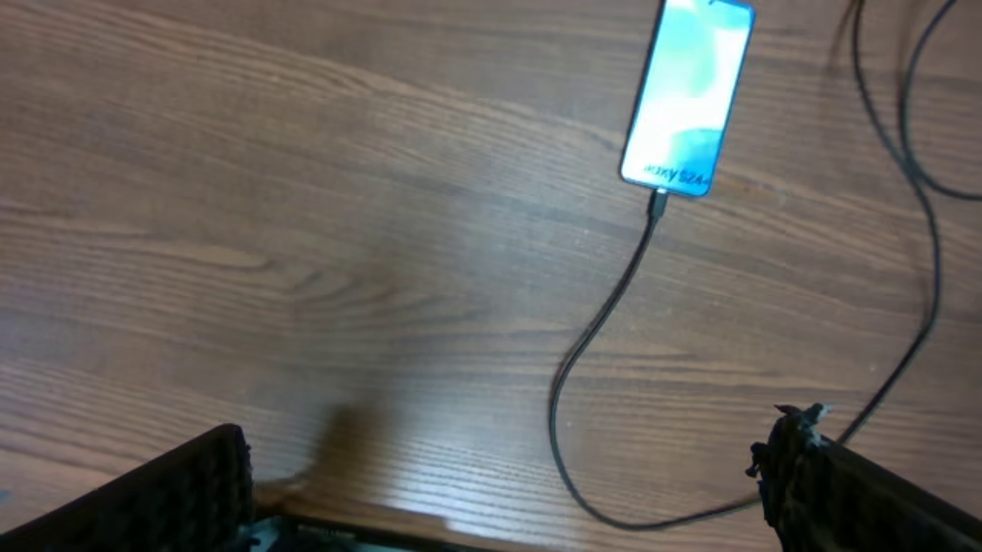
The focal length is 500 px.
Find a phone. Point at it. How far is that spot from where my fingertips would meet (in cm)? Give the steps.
Where the fingertips would meet: at (487, 453), depth ≈ 9.5 cm
Phone: at (697, 54), depth ≈ 39.6 cm
Ahead = object depth - fingertip depth = 39.6 - 9.5 = 30.1 cm
Right of the fingertips ≈ 16.5 cm
Down from the fingertips ≈ -21.2 cm
Straight-line distance = sqrt(ahead^2 + right^2 + down^2) = sqrt(30.1^2 + 16.5^2 + (-21.2)^2) = 40.3 cm
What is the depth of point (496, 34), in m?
0.39
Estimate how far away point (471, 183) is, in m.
0.40
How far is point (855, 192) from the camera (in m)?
0.42
